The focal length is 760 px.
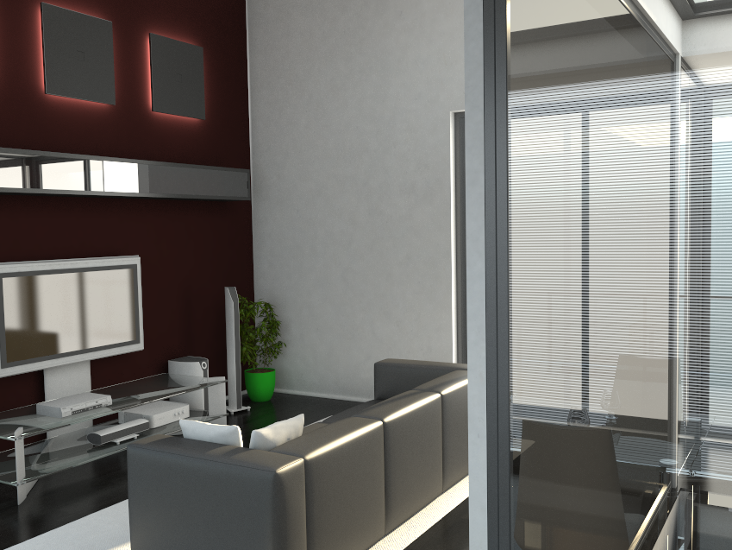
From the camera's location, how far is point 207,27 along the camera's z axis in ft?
24.1

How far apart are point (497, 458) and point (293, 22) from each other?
645 centimetres

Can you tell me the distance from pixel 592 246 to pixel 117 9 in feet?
18.7

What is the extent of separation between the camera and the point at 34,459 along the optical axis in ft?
17.1

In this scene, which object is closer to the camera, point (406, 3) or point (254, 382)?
point (406, 3)

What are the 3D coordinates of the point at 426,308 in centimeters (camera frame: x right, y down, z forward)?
(55, 31, 706)

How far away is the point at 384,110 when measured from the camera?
23.4 ft

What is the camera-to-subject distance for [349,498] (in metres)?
3.76

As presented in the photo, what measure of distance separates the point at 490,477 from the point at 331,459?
1759 millimetres

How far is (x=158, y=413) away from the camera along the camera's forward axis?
6.07 metres

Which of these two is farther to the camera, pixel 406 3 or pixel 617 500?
pixel 406 3

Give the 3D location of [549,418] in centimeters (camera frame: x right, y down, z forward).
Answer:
(45, 35, 188)

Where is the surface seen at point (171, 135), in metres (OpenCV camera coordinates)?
(-1.78, -1.28, 6.94)

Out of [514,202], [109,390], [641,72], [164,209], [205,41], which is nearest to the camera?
[641,72]

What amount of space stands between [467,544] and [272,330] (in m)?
3.90

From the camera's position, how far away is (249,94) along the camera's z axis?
25.9 feet

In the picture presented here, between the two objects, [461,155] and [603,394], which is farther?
[461,155]

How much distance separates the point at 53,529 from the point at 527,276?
140 inches

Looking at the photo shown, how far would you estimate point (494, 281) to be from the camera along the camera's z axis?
1.92 metres

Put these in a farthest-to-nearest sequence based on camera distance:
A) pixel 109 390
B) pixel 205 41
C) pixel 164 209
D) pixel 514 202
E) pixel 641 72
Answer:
pixel 205 41 → pixel 164 209 → pixel 109 390 → pixel 514 202 → pixel 641 72

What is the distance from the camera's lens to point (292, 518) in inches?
131

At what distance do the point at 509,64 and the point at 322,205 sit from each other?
5.72 m

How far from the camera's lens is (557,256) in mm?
1847
